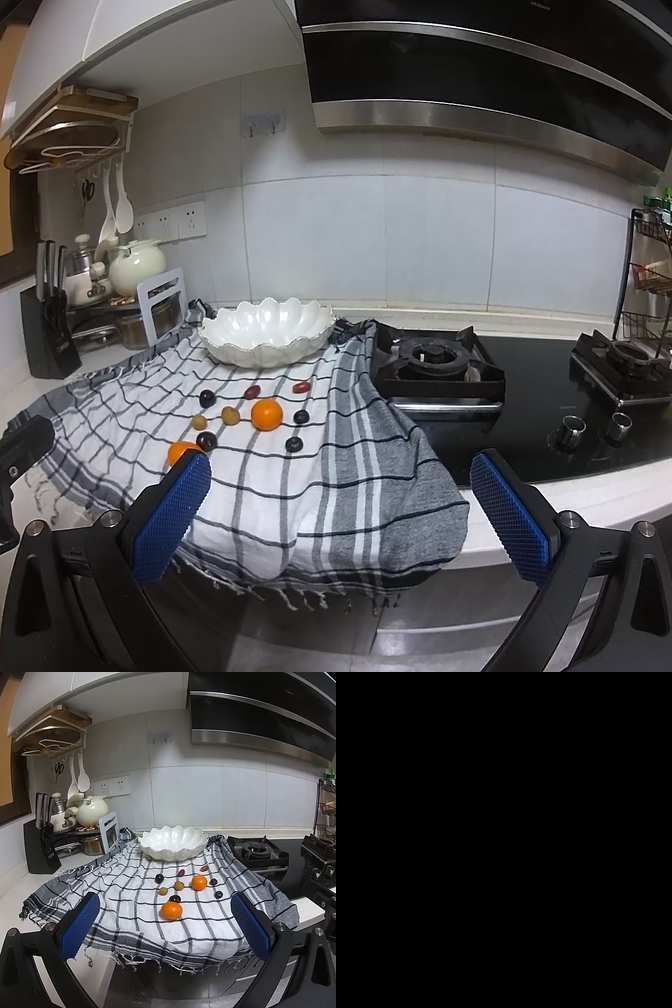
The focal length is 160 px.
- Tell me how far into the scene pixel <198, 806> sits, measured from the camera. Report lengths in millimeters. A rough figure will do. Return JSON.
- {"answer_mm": 747}
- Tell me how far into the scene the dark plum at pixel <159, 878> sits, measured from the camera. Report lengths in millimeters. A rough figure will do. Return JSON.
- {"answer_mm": 456}
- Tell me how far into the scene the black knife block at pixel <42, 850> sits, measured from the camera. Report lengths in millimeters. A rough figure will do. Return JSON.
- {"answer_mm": 479}
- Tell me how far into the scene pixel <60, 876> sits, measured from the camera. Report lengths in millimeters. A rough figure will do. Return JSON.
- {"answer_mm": 498}
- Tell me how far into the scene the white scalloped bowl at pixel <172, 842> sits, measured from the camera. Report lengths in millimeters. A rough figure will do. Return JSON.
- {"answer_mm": 728}
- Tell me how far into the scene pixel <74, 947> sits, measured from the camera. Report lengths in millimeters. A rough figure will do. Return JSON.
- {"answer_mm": 63}
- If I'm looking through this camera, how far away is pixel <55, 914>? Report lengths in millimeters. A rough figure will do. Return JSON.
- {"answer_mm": 318}
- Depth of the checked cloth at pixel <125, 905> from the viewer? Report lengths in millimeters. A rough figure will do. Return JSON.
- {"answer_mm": 373}
